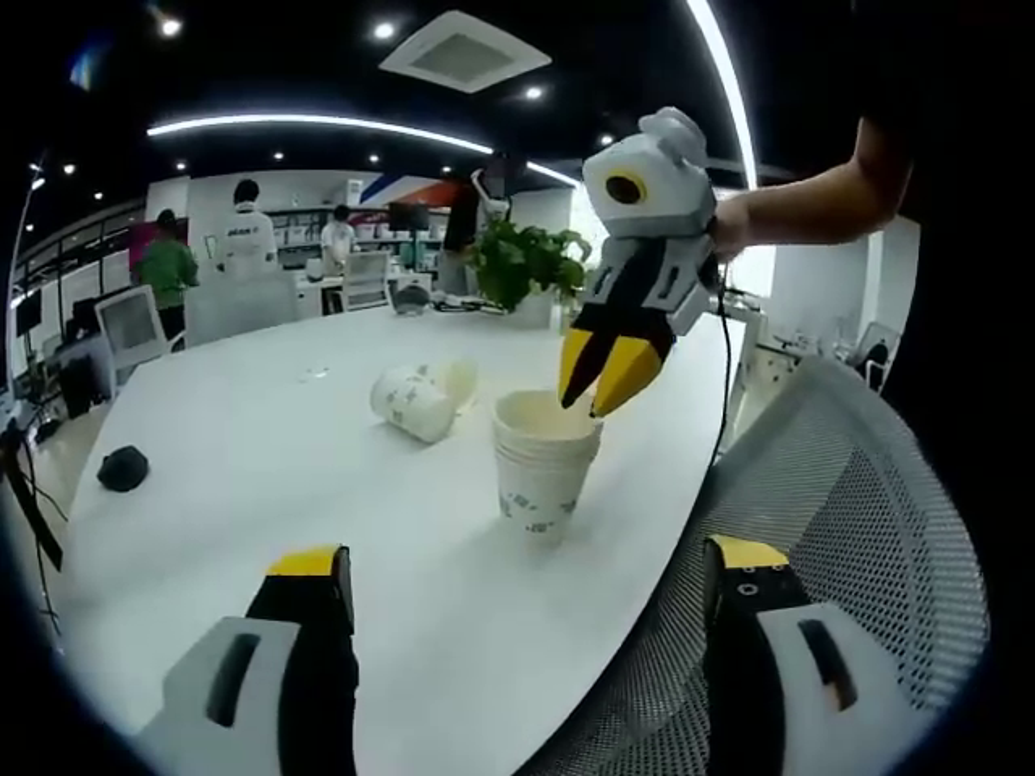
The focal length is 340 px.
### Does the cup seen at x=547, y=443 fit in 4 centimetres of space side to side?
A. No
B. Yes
A. No

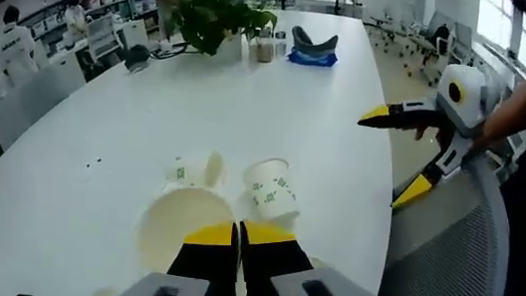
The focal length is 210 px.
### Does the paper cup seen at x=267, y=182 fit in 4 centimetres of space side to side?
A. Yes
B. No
B. No

